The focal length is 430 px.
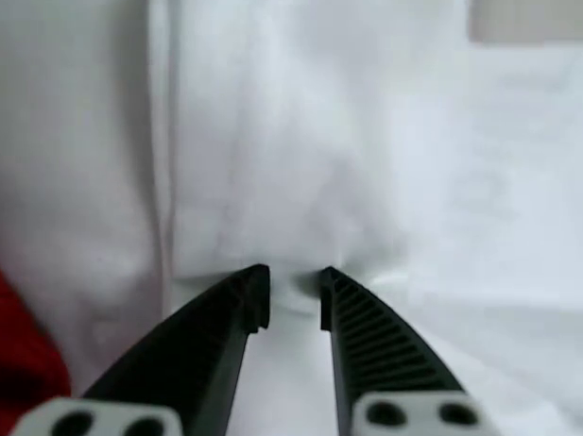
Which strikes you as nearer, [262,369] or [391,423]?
[391,423]

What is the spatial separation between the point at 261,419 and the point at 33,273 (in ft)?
0.30

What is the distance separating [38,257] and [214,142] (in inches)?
2.25

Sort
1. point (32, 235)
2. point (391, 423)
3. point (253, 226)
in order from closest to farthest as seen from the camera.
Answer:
point (391, 423) → point (32, 235) → point (253, 226)

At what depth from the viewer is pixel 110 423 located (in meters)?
0.08

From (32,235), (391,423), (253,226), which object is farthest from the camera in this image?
(253,226)

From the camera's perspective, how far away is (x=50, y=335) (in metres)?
0.13

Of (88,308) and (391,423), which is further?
(88,308)

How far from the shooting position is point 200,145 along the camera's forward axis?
0.413 feet

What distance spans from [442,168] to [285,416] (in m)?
0.10

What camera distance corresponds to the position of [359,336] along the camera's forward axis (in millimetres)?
111

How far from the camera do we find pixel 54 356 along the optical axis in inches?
5.11

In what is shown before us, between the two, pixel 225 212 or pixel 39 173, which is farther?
pixel 225 212

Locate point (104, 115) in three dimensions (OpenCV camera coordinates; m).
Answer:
(-0.044, -0.024, 0.101)

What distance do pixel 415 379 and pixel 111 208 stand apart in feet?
0.28

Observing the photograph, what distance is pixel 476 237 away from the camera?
0.434 feet

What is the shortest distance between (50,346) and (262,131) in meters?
0.09

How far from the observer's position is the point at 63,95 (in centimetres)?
9.6

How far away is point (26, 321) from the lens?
0.12 m

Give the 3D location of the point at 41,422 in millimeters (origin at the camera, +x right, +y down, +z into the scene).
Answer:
(-46, 38, 78)

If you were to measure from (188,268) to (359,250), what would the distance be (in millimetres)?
59

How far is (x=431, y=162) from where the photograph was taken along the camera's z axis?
4.81 inches

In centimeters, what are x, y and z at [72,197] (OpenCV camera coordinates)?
(-5.6, -0.5, 10.8)
